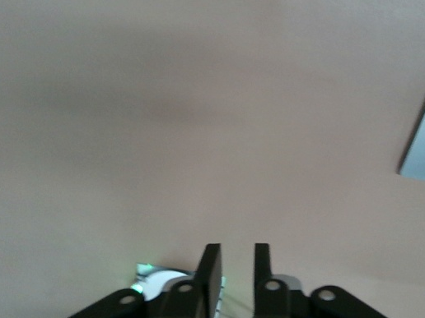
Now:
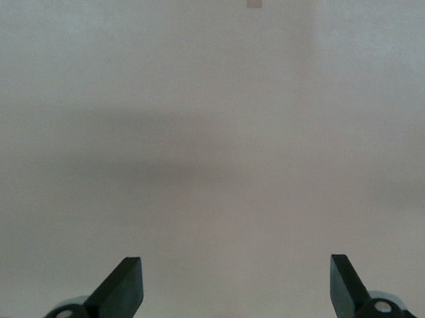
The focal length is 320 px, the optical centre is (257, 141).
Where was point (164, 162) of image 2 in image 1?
[121, 106]
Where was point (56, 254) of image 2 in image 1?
[20, 184]
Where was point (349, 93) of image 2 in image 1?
[310, 54]
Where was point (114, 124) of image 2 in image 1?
[70, 64]
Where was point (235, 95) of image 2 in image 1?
[193, 45]
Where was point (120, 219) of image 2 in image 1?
[80, 158]
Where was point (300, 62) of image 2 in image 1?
[262, 17]
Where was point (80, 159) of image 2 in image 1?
[37, 96]
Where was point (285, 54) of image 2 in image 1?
[247, 6]
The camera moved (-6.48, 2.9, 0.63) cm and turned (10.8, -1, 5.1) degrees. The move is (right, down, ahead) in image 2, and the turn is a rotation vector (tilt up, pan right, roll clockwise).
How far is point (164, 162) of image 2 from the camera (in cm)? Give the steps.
In image 1: (121, 106)
Lens distortion: small
Corrected for the turn = (121, 106) rotated by (-10.8, 1, -5.1) degrees = (128, 178)
Disparity in x = 128 - 164 = -36 px
Pixels from centre = 128 - 257 = -129 px
Depth = (focal length * move right - pixels from centre * move ahead) / disparity = (320 * (-6.48) - (-129) * 0.63) / (-36) = (-2073.6 - (-81.27)) / (-36) = -1992.33 / (-36) = 55.3 cm
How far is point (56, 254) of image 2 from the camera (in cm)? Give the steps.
In image 1: (20, 184)
Lens distortion: small
Corrected for the turn = (20, 184) rotated by (-10.8, 1, -5.1) degrees = (24, 269)
Disparity in x = 24 - 56 = -32 px
Pixels from centre = 24 - 257 = -233 px
Depth = (focal length * move right - pixels from centre * move ahead) / disparity = (320 * (-6.48) - (-233) * 0.63) / (-32) = (-2073.6 - (-146.79)) / (-32) = -1926.81 / (-32) = 60.2 cm
